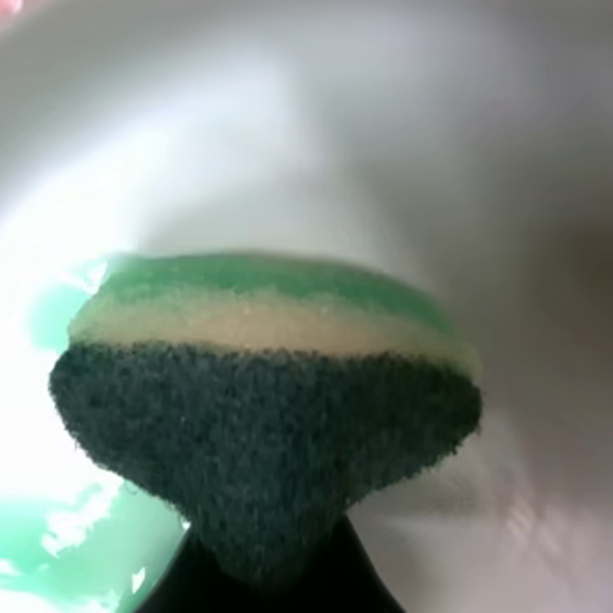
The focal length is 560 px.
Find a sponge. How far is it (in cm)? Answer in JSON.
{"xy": [264, 389], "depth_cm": 6.7}
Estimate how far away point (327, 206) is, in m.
0.09
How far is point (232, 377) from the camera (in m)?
0.07
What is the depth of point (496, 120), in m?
0.08
